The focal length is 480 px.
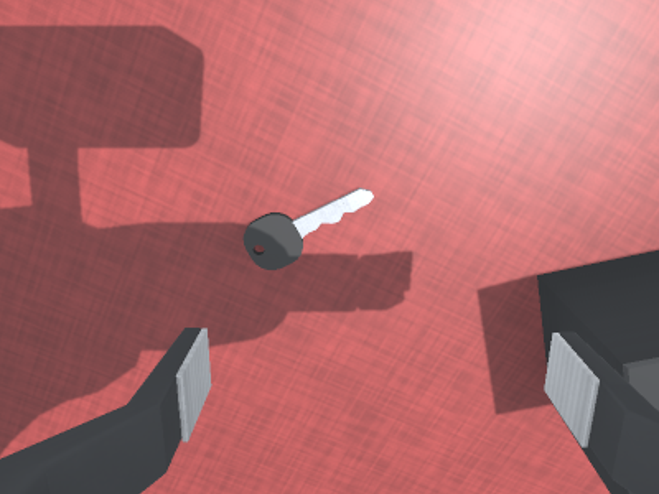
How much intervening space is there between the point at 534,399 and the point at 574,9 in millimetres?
148

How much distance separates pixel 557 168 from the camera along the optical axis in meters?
0.167

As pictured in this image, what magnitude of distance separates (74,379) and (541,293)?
18.6 cm

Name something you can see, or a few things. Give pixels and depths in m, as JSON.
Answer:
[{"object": "key", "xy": [292, 233], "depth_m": 0.173}]

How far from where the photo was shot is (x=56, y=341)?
0.632ft

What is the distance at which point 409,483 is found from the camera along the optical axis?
219mm

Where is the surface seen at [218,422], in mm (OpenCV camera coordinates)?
(-46, 73, 207)

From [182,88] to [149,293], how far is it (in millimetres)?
78

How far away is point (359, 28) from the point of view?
15.1 centimetres

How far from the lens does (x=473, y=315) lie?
18.8cm

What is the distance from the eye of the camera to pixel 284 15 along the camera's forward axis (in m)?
0.149

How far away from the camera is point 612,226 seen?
0.175 metres

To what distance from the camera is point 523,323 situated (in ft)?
0.622

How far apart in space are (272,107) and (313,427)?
132 millimetres

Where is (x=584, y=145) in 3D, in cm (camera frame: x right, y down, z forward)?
(8.8, -3.5, 16.4)
